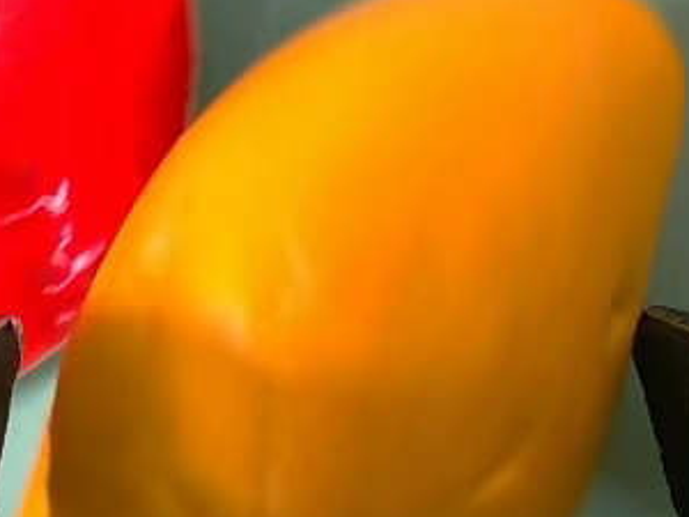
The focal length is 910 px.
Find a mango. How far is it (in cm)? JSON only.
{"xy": [343, 371], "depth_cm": 7.5}
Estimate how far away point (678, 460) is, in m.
0.09
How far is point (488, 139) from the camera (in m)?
0.07
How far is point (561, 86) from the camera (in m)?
0.08
